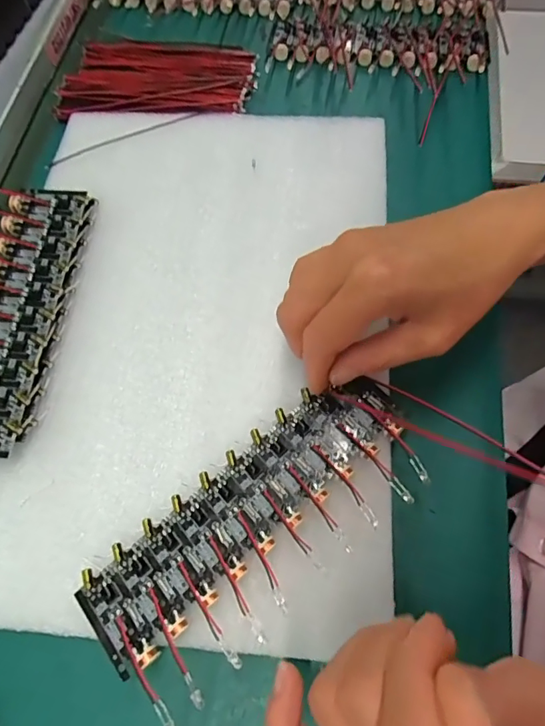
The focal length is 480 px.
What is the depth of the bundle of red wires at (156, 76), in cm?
35.6
